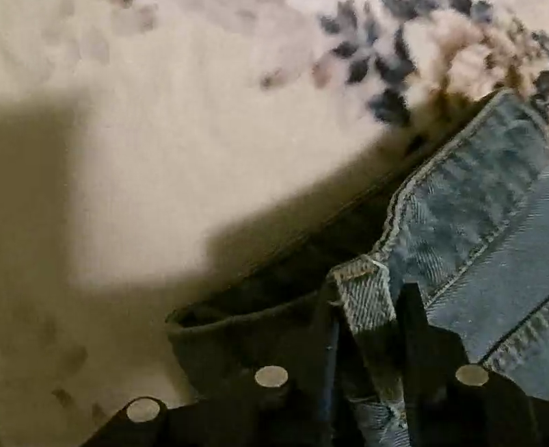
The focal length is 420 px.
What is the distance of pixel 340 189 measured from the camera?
17.7cm

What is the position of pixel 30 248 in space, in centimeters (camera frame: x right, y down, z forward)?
(-9.5, 1.1, 14.2)

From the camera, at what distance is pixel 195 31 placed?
0.17 metres

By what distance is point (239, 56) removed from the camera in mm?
176

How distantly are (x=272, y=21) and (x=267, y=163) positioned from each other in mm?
71

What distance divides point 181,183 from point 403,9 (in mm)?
154

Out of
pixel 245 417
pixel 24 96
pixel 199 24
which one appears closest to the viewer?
pixel 245 417

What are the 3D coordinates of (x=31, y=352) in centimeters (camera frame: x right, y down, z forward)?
(-9.4, 4.9, 13.5)

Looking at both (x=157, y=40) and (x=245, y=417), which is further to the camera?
(x=157, y=40)

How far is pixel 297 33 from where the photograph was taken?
186 mm

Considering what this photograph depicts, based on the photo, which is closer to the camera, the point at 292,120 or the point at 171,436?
the point at 171,436

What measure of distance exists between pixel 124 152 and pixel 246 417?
4.69 inches

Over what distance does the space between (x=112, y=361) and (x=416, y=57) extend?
202 mm

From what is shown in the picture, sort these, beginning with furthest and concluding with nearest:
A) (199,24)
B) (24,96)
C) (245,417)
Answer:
(199,24)
(24,96)
(245,417)

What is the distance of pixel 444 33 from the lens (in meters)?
0.21

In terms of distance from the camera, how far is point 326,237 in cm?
15.8

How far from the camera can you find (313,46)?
0.19 meters

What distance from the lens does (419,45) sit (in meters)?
0.20

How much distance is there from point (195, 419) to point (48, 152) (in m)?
0.12

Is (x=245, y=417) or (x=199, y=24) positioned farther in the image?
(x=199, y=24)

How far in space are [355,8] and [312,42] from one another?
37 mm

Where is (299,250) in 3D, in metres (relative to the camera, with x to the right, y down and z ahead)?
(0.009, 0.010, 0.156)

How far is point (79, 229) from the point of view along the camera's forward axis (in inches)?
5.86
